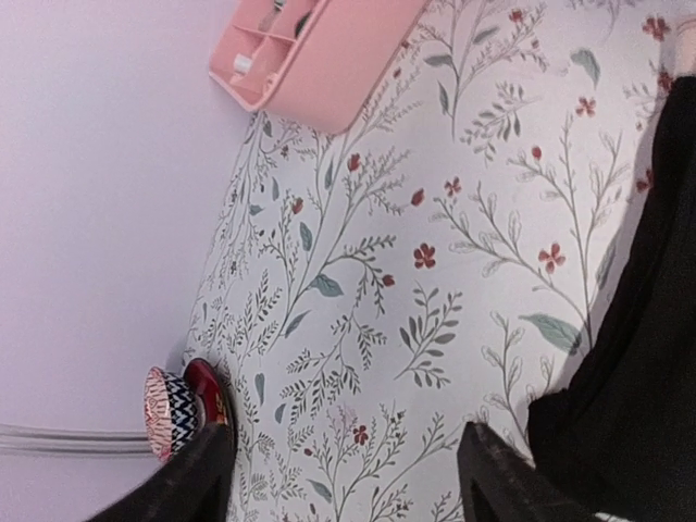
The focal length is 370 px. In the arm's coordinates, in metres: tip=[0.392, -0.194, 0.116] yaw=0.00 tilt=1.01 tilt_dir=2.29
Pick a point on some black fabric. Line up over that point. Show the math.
Black fabric: pixel (612, 439)
Where the gripper would land: (506, 394)
Offset right in the image ≈ 0.058 m
Offset up in the image ≈ -0.018 m
Image right, in the arm's axes = (cos(yaw), sin(yaw)) = (cos(0.00), sin(0.00)) = (1.000, 0.000)
Image up, in the arm's axes = (-sin(yaw), cos(yaw)) = (0.000, 1.000)
Move = offset right · image right + offset up · image up = 0.058 · (1.000, 0.000) + (-0.018) · (0.000, 1.000) = (0.058, -0.018) m
Target = tip + move = (0.392, -0.194) + (0.058, -0.018) = (0.450, -0.212) m
Length of the move = √(0.058² + (-0.018)²) = 0.061 m
Lined up already (within 0.02 m)? 0.061 ≥ 0.02, so no
